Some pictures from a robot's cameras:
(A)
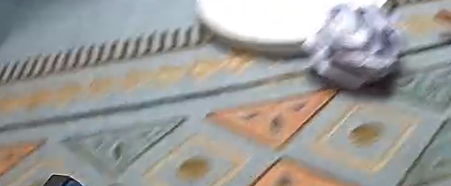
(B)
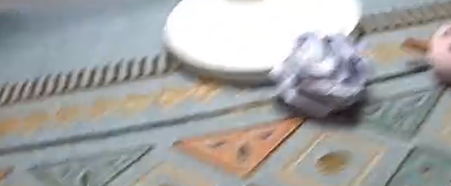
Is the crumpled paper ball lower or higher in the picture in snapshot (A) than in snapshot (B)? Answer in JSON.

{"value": "higher"}

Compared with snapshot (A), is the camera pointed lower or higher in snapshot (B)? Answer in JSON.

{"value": "higher"}

